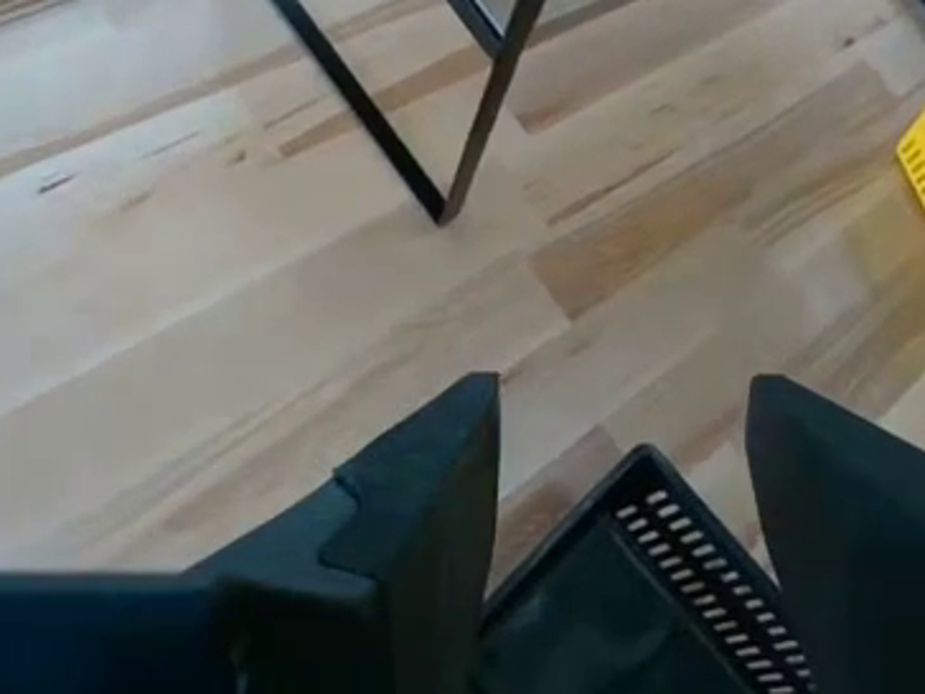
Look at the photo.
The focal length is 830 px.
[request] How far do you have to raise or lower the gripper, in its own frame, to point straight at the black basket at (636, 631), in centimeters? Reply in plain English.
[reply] Move the gripper 20.2 centimetres down.
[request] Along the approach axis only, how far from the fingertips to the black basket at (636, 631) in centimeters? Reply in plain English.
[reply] Approximately 17.3 centimetres.
